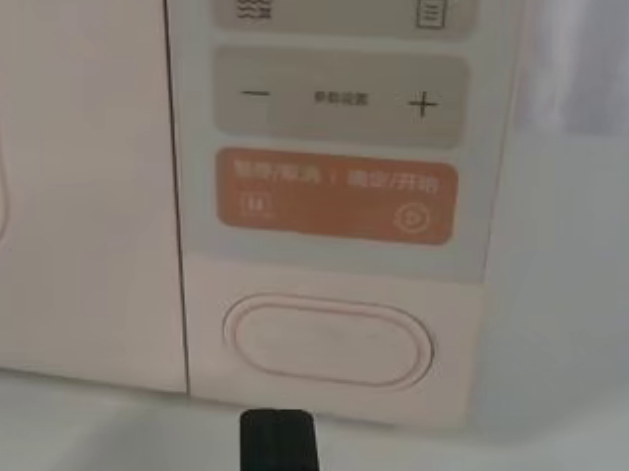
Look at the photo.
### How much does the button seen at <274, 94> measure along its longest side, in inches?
Roughly 2.3 inches.

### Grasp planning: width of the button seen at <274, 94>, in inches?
Roughly 0.8 inches.

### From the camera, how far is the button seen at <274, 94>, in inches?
Roughly 7.3 inches.

